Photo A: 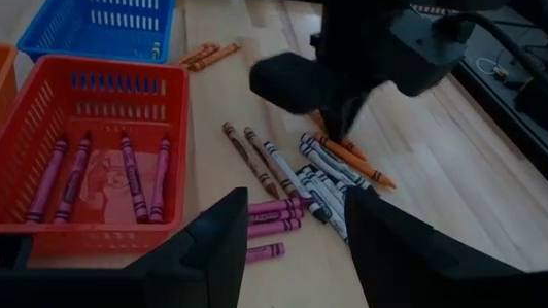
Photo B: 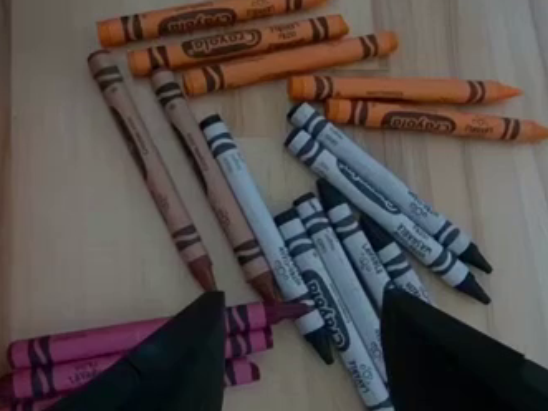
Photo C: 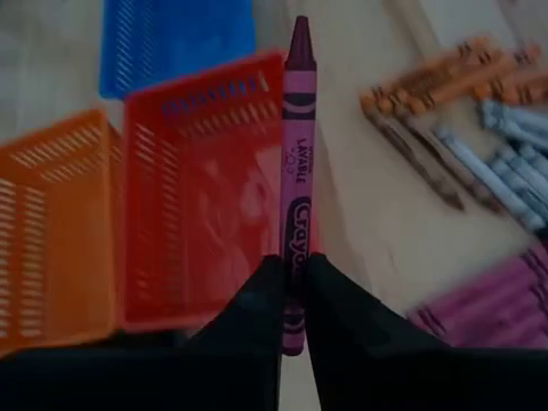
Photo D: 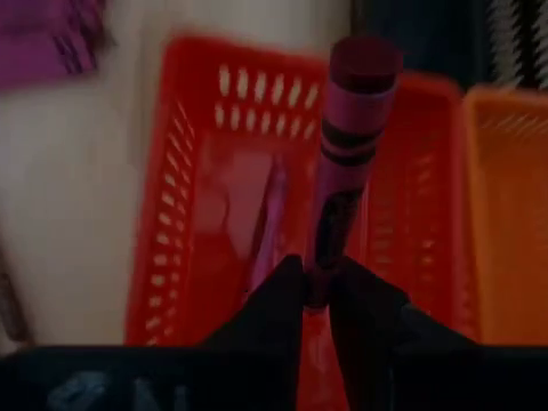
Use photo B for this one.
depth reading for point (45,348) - 15.7 cm
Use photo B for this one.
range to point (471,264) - 19.3 cm
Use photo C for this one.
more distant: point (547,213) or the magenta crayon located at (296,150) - point (547,213)
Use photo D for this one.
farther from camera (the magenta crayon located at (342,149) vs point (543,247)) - point (543,247)
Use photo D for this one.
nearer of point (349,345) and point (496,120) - point (349,345)
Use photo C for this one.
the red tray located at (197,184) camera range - 26.8 cm
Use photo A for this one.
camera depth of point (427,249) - 6.6 cm
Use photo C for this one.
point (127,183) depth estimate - 21.9 cm
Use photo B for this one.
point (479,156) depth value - 20.9 cm
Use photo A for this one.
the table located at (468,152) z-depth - 38.2 cm
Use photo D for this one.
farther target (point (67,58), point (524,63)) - point (524,63)
